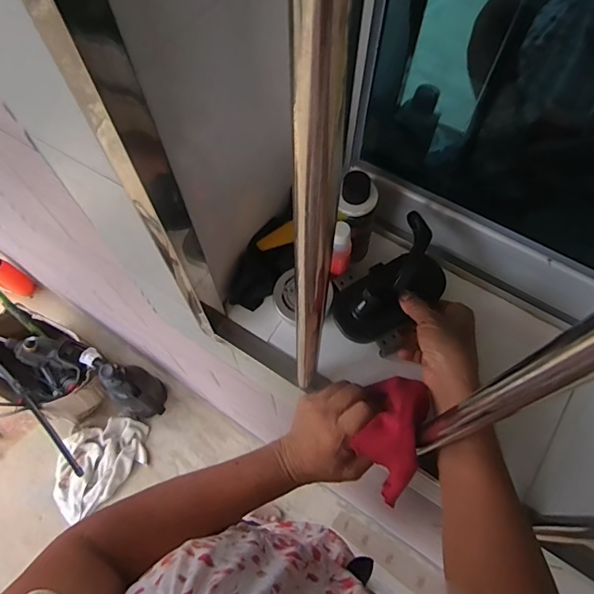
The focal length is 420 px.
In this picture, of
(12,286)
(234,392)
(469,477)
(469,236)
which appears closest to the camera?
(469,477)

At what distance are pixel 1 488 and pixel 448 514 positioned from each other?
1.355 metres

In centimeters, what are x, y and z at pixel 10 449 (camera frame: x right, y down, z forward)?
(-86.8, 46.2, 127.2)

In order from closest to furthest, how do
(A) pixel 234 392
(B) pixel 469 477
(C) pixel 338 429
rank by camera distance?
(B) pixel 469 477 → (C) pixel 338 429 → (A) pixel 234 392

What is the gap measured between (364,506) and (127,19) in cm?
125.0

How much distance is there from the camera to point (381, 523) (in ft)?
3.764

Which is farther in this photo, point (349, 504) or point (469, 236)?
point (349, 504)

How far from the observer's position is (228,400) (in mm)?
1148

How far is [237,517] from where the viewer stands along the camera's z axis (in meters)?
0.389

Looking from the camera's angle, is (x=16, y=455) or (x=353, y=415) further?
(x=16, y=455)

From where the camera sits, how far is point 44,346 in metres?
1.258

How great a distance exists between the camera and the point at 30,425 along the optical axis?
1.347 m

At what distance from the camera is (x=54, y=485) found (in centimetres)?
120.1

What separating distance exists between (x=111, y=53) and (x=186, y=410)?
124.9cm

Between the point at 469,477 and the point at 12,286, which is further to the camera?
the point at 12,286

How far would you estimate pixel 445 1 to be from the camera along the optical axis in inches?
73.31

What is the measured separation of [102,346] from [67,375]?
17.4cm

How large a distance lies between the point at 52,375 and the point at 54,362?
0.170 metres

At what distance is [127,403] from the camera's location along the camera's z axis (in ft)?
4.316

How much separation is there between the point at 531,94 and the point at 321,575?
28.33 inches

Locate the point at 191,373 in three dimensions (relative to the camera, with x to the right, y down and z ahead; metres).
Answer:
(-0.290, 0.210, 1.158)

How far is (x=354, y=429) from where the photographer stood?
1.237 ft

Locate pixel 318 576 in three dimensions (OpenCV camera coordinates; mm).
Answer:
(19, 249, 374)
